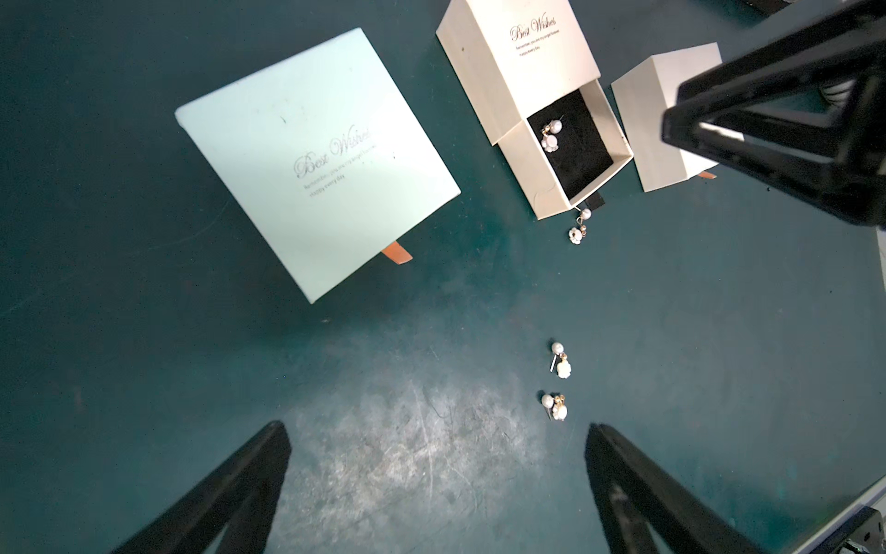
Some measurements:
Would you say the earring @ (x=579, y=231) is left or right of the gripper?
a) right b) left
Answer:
a) right
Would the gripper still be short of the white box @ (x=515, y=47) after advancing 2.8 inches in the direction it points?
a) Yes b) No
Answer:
a) Yes
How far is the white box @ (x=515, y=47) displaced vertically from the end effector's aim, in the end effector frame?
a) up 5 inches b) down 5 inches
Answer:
a) up 5 inches
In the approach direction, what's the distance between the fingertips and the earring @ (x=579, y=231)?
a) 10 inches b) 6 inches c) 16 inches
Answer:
b) 6 inches
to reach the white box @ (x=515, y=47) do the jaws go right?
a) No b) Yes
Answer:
b) Yes
